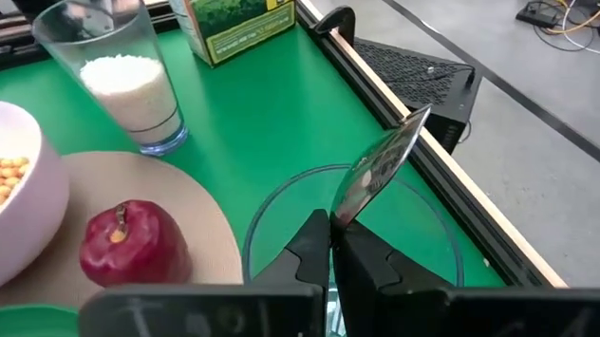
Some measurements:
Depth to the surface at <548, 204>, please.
50.2 in
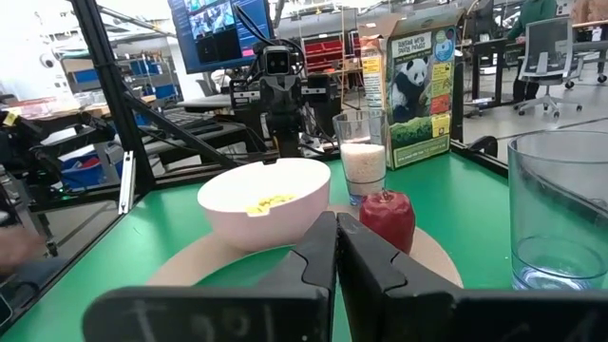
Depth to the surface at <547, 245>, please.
10.1 in
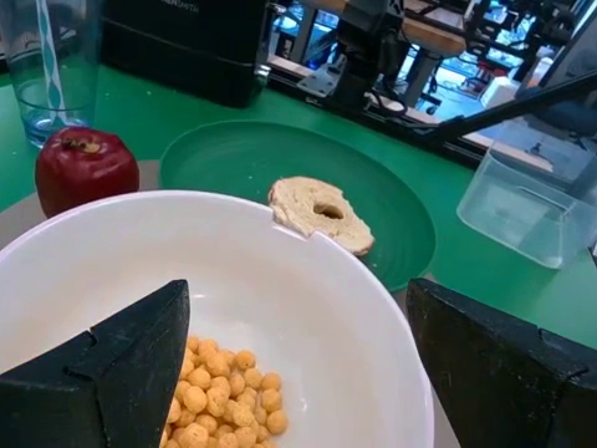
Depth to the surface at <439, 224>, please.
18.6 in
